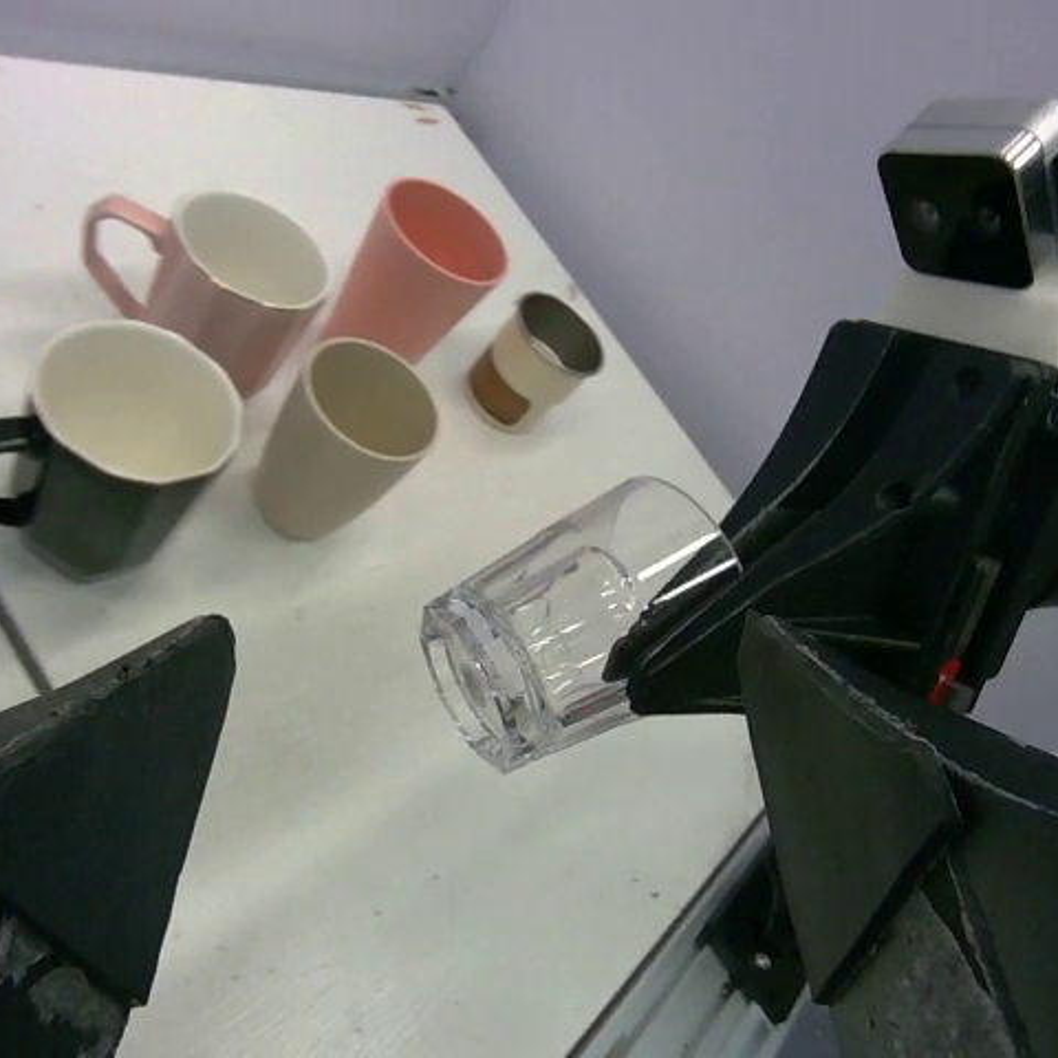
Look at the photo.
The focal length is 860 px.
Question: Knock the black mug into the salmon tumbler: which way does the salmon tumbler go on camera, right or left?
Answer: right

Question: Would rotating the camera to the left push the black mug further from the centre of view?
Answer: no

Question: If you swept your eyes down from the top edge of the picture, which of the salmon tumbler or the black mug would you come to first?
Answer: the salmon tumbler

